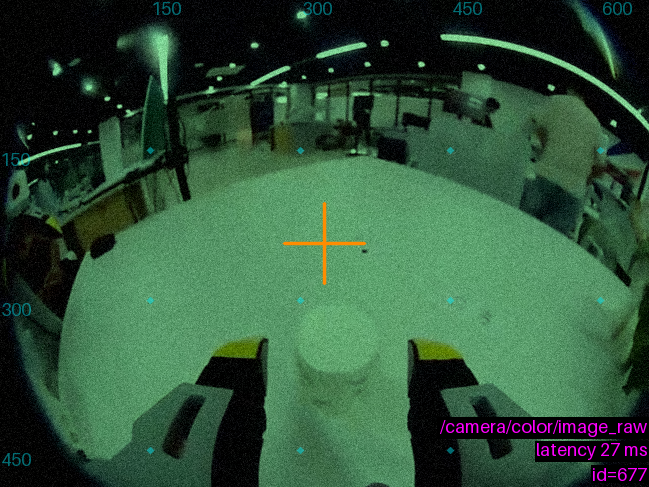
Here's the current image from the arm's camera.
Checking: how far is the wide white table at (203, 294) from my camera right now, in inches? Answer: 9.4
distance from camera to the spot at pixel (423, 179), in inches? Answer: 27.3
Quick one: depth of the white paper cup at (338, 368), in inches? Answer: 4.0
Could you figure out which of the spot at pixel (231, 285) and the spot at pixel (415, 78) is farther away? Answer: spot at pixel (415, 78)
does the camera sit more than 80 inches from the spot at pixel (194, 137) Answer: Yep
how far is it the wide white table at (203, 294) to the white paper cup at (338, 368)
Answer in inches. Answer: 8.7
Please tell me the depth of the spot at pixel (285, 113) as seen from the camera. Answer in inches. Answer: 196.1
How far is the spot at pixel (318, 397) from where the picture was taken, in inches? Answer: 4.8
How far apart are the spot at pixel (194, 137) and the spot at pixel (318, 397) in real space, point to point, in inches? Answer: 256.8
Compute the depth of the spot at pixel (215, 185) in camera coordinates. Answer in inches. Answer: 122.1
